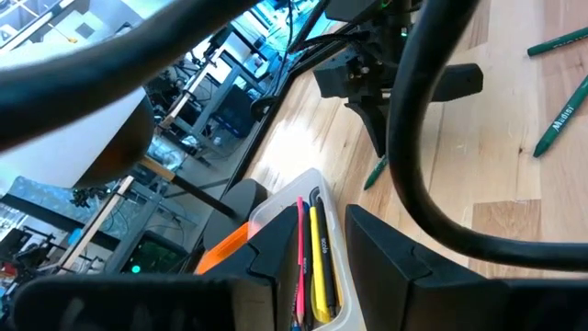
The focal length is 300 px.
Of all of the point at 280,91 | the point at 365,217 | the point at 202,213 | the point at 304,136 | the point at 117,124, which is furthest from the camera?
the point at 202,213

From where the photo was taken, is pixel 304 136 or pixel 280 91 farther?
pixel 280 91

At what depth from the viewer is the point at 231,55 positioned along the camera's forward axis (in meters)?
3.629

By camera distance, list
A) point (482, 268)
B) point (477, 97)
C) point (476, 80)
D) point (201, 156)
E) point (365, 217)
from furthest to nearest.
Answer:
1. point (201, 156)
2. point (477, 97)
3. point (476, 80)
4. point (482, 268)
5. point (365, 217)

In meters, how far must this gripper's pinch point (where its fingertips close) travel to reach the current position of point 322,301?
0.214

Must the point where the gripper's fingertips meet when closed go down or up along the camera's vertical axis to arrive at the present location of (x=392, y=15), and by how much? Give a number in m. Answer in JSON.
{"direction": "up", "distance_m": 0.163}

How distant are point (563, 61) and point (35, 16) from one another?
4.663m

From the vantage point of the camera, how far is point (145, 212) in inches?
118.05

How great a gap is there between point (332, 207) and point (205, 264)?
0.267 m

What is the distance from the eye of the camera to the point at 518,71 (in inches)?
11.81

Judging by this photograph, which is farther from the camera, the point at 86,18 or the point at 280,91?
the point at 86,18

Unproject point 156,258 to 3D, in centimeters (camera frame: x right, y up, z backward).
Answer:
(-127.5, -82.6, -270.8)

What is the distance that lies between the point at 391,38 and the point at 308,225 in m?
0.226

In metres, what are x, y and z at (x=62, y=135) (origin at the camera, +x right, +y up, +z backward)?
(-0.290, 0.041, -0.365)

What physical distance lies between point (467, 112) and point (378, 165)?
11.2cm

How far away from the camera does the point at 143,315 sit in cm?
3.5

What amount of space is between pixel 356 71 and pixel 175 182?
34.4 centimetres

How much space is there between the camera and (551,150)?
235 millimetres

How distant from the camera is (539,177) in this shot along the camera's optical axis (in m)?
0.230

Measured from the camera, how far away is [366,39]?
0.299 meters

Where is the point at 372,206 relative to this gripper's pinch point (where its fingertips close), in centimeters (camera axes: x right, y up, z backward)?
(7.7, -2.4, -22.9)

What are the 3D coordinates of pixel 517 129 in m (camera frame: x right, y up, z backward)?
(0.200, 0.035, -0.266)

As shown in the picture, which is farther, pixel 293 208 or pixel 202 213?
pixel 202 213

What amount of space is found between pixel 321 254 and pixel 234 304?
30.3 centimetres

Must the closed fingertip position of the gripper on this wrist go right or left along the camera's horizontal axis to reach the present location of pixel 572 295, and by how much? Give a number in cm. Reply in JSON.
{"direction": "right", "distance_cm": 2.2}

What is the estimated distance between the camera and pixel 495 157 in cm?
26.5

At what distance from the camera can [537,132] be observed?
9.88 inches
